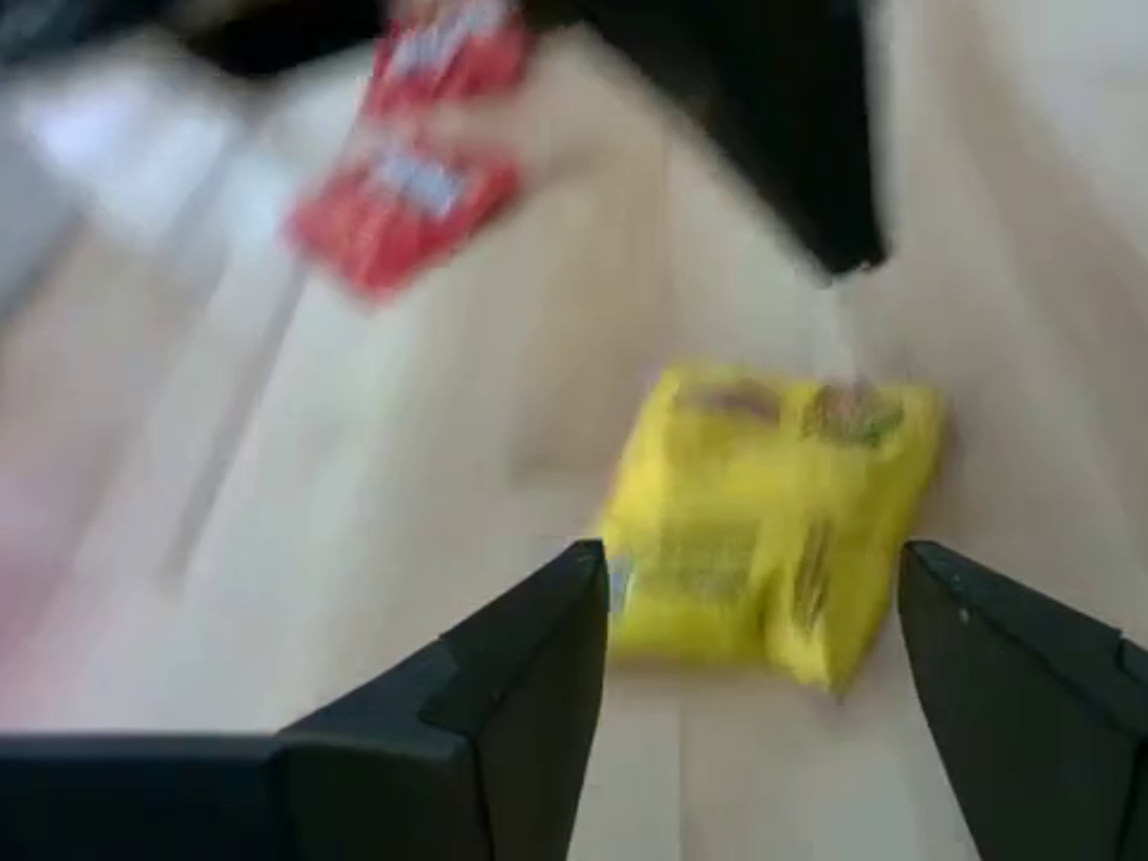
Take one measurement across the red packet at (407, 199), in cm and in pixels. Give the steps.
True size ≈ 7.0 cm
Opposite edges: (330, 269), (467, 146)
Size in pixels = √((467 - 330)² + (269 - 146)²) = 184 px
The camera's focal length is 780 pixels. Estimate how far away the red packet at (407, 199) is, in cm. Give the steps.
Depth = focal length × true size / size in pixels = 780 × 7.0 / 184 = 29.7 cm
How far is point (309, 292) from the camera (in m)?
0.269
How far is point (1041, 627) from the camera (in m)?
0.077
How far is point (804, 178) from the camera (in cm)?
12.8
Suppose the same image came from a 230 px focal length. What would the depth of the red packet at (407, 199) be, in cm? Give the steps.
Depth = focal length × true size / size in pixels = 230 × 7.0 / 184 = 8.8 cm
